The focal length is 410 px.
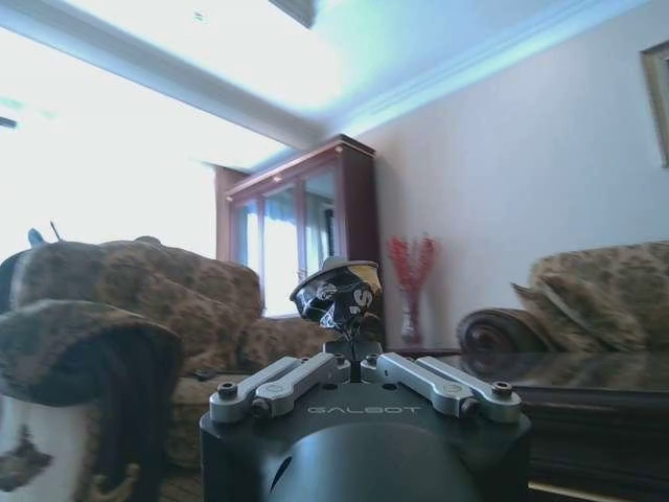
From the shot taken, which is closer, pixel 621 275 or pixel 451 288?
pixel 621 275

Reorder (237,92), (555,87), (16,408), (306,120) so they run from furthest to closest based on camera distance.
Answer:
(306,120), (237,92), (555,87), (16,408)

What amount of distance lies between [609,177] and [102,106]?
337.8cm

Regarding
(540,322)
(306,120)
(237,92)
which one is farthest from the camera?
(306,120)

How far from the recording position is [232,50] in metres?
2.788

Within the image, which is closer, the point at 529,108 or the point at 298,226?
the point at 529,108

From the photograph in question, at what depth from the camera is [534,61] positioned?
8.441 ft

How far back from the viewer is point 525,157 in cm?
253.8

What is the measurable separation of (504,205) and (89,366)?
243.2cm

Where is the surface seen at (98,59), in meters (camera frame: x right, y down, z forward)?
(-1.456, -1.225, 2.555)

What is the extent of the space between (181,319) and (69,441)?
67.3 cm

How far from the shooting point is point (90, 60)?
2.519 metres

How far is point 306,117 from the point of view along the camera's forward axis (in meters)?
3.662

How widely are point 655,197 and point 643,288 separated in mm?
599

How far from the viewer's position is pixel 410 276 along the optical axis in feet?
9.170

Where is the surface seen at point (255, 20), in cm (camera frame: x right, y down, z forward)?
(-46.2, -145.2, 253.2)

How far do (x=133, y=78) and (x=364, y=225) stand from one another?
6.166 ft

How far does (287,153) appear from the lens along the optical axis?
3.858 m

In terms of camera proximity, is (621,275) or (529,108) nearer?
(621,275)

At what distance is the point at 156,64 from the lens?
2831mm

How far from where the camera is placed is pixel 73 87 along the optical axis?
2769mm

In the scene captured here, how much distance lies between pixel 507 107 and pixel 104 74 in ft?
8.650

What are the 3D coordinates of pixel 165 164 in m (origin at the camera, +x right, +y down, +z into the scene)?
(-1.527, -0.825, 3.796)
